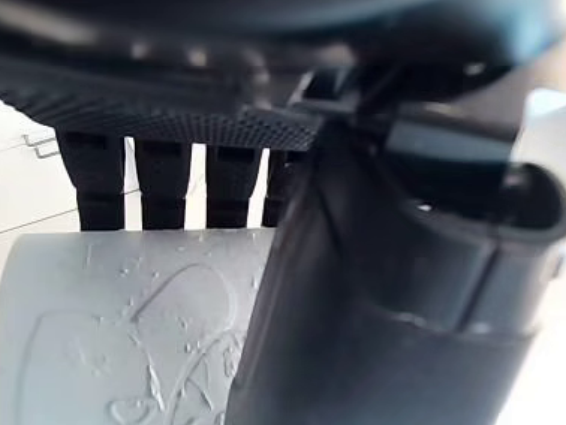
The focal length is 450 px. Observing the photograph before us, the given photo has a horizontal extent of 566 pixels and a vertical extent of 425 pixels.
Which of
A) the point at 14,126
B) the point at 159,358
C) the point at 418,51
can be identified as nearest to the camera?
the point at 418,51

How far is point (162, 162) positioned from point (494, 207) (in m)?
0.08

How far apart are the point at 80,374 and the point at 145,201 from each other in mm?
51

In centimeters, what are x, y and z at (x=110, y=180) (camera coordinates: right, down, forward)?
(-4.6, -0.8, 11.7)

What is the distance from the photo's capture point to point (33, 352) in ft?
0.29

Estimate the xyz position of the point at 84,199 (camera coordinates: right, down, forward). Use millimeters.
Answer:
(-54, -3, 120)

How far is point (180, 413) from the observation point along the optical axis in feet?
0.30

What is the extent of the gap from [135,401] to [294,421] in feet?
0.16

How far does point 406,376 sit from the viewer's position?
0.171ft

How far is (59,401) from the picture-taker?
0.09 m

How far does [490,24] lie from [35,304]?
0.10 metres

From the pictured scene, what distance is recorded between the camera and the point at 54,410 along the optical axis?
87 millimetres

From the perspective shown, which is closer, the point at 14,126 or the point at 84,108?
the point at 84,108

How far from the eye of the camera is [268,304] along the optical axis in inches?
2.45

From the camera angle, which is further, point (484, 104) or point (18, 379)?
point (18, 379)

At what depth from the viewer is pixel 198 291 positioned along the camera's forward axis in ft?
0.34

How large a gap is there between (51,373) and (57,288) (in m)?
0.02

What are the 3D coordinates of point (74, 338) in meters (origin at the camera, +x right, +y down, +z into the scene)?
(-0.045, 0.027, 0.092)

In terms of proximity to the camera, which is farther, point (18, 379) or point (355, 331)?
point (18, 379)

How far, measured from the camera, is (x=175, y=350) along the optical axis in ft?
0.31

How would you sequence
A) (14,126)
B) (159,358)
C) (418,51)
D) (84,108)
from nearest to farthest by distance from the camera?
(418,51) < (84,108) < (159,358) < (14,126)

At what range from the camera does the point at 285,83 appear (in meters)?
0.05
